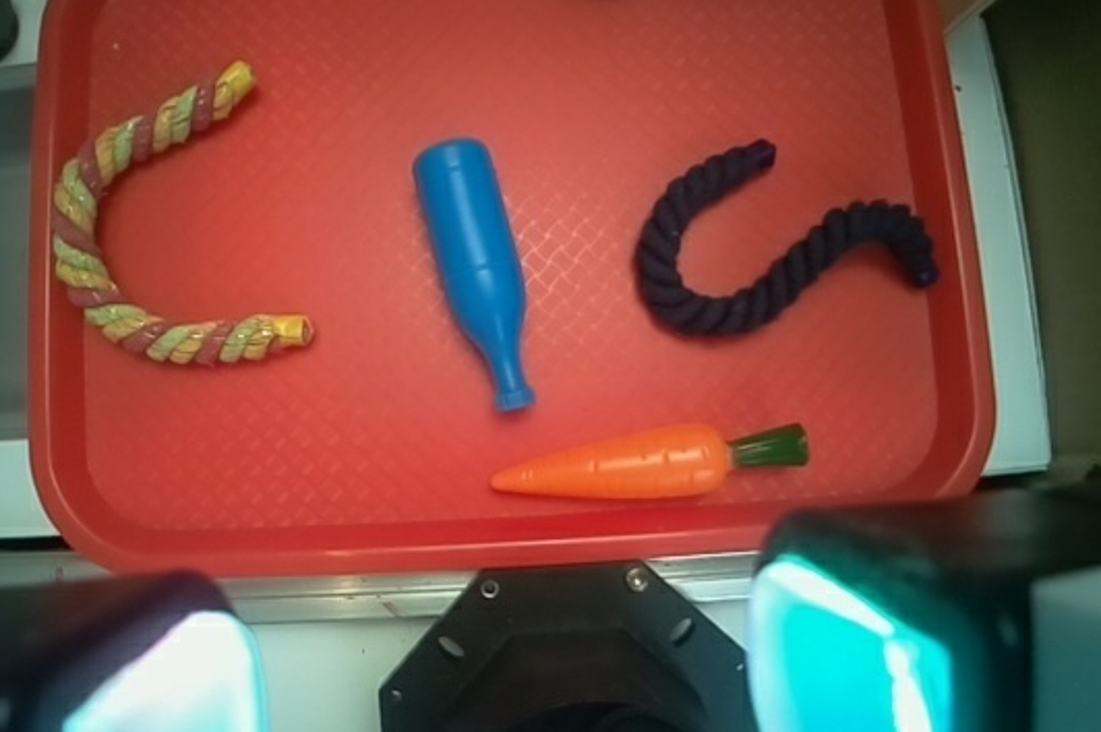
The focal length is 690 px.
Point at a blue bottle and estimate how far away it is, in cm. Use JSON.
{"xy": [470, 271], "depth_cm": 27.9}
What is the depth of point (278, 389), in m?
0.296
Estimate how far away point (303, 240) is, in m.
0.302
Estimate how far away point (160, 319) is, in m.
0.296
